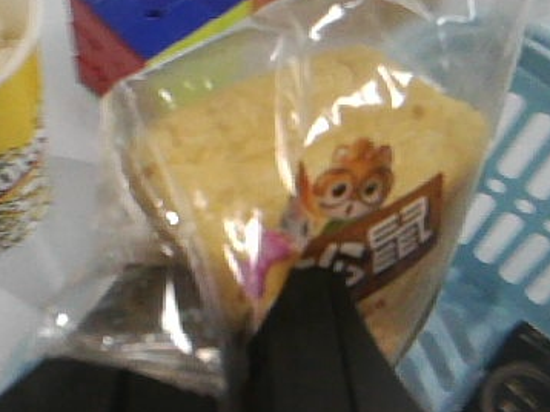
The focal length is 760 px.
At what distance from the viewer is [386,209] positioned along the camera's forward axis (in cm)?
11.9

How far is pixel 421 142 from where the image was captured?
12.0cm

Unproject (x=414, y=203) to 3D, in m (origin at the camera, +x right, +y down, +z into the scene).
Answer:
(0.022, 0.000, 0.122)

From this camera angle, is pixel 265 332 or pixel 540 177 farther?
pixel 540 177

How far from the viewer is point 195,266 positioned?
0.10 meters

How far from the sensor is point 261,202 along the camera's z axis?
4.03 inches

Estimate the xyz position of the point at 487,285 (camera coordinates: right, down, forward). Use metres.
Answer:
(0.133, 0.049, 0.489)

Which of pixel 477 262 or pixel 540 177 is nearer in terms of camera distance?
pixel 540 177

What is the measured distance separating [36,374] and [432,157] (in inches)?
2.69

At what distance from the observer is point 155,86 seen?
11.3 cm

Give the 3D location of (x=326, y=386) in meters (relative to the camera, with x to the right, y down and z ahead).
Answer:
(0.006, 0.020, 0.088)

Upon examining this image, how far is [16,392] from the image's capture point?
84 millimetres

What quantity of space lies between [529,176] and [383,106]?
318 millimetres

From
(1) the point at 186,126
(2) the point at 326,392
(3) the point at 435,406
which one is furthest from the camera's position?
(3) the point at 435,406

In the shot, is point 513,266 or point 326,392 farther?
point 513,266

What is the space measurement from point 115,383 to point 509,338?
414 mm

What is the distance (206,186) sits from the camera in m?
0.10

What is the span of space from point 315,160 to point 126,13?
0.38 m

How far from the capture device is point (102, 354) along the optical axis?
0.09 metres

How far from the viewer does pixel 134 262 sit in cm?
10.1

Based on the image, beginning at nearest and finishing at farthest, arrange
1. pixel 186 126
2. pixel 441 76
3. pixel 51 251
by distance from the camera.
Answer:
pixel 186 126 < pixel 441 76 < pixel 51 251

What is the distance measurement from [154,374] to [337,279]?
34 mm

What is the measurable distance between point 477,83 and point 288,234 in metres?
0.05
